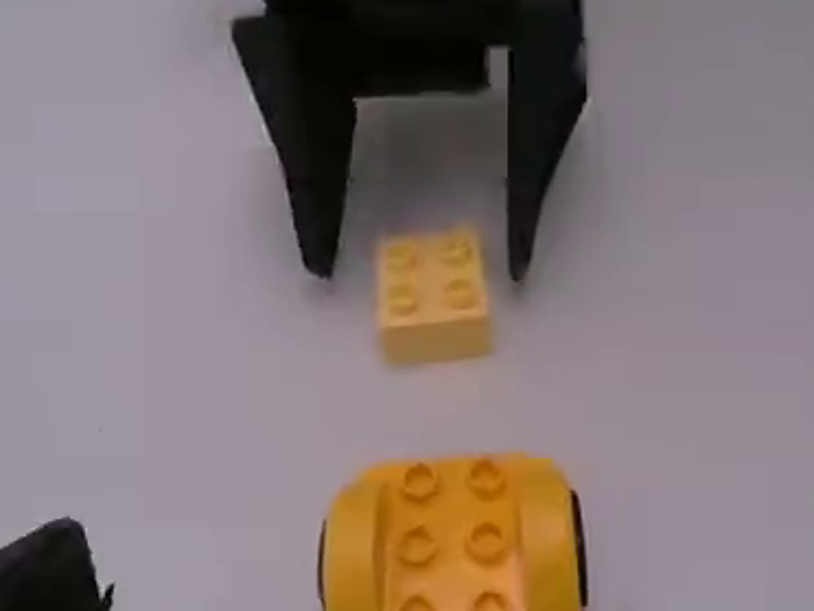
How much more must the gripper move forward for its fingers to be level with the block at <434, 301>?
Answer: 14.7 cm
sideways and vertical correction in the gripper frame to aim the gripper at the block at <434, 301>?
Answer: Left 2.2 cm, then down 4.8 cm
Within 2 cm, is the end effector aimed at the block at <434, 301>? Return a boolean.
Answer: False
